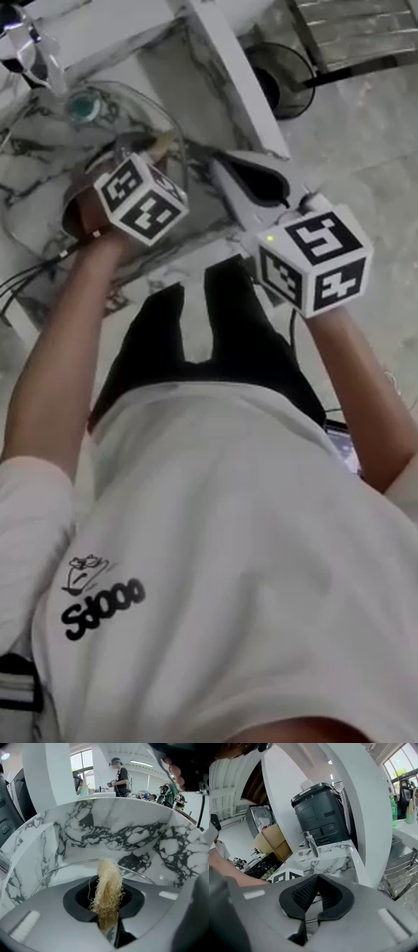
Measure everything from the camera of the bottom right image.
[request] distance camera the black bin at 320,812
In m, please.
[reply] approximately 0.584 m
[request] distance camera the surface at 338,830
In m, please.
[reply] approximately 0.623 m
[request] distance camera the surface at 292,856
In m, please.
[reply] approximately 0.464 m
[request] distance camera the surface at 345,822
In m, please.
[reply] approximately 0.628 m
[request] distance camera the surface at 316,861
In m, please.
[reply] approximately 0.361 m
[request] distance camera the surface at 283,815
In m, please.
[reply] approximately 0.732 m
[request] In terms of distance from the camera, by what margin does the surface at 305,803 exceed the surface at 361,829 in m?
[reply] approximately 0.266 m
